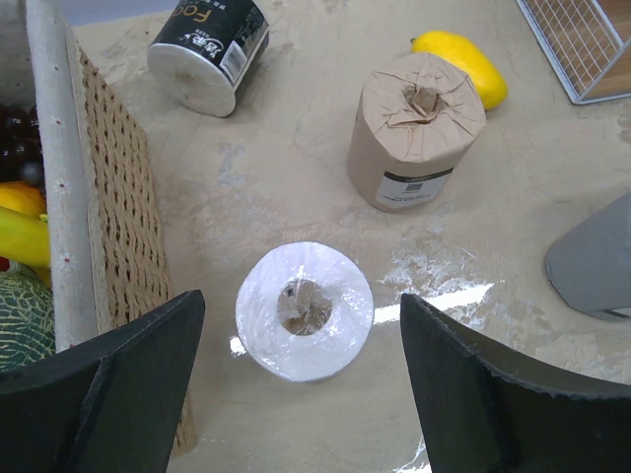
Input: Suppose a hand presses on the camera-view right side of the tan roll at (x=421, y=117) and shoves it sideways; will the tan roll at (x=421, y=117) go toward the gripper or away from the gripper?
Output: toward the gripper
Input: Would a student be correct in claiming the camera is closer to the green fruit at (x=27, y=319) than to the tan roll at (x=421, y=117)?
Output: yes
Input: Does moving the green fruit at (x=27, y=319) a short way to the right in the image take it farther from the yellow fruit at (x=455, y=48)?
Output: no
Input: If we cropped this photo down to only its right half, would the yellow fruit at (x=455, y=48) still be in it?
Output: yes
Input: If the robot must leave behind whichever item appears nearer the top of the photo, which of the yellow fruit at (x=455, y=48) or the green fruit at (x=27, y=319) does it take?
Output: the green fruit
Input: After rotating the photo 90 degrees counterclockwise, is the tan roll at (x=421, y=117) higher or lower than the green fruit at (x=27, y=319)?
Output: higher
